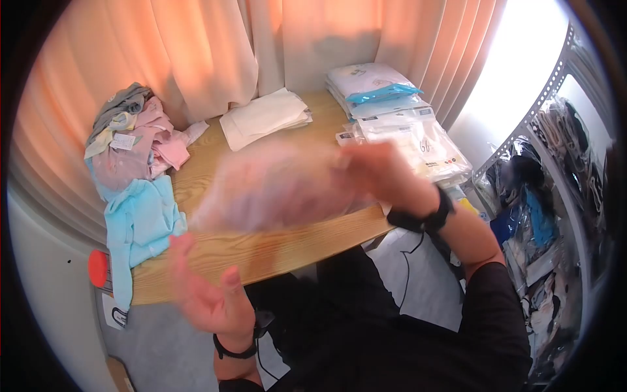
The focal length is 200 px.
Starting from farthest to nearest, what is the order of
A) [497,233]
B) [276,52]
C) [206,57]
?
[497,233], [276,52], [206,57]

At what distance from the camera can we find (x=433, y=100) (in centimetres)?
76.6

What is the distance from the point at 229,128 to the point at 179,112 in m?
0.233

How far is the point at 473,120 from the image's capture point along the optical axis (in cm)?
115.6

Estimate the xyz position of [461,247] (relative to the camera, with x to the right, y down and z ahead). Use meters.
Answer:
(0.220, 0.089, 0.236)

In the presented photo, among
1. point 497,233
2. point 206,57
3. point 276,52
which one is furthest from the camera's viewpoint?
point 497,233

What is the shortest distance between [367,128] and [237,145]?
0.394 metres

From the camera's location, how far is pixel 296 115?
1.961 feet

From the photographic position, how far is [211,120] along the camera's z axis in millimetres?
649

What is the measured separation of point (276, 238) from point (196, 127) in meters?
0.526

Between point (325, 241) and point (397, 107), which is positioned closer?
point (325, 241)

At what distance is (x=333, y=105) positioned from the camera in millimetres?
699

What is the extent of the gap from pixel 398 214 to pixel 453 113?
3.412ft

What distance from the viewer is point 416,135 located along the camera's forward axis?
1.863ft

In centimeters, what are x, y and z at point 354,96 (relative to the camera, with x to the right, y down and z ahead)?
(11.6, -28.5, 56.3)

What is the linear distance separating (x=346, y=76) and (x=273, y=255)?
2.070 ft

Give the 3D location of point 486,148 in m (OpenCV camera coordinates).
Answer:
(1.553, -0.364, 1.301)

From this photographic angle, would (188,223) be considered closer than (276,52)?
Yes

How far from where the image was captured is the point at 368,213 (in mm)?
489

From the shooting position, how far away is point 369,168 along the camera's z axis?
8.48 inches

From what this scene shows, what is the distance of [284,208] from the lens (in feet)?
0.773

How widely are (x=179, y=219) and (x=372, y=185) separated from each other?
470mm
